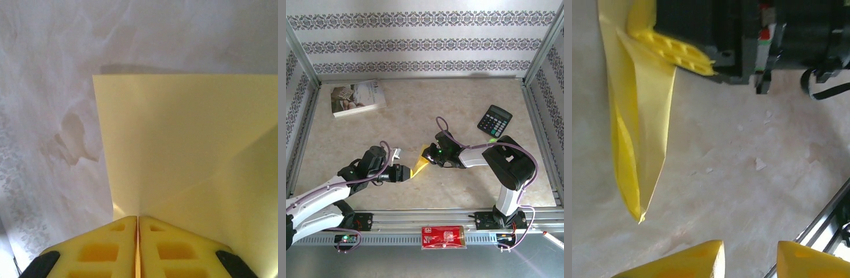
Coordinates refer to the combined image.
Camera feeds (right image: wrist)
With the gripper as reference, the paper at (x=635, y=124) sits to the left.
Measured along the approach axis, the fingertips are short of the paper at (x=635, y=124) by 3.4 inches.
The tool-frame vertical offset from the gripper line to the paper at (x=635, y=124) comes out to 0.8 inches up.
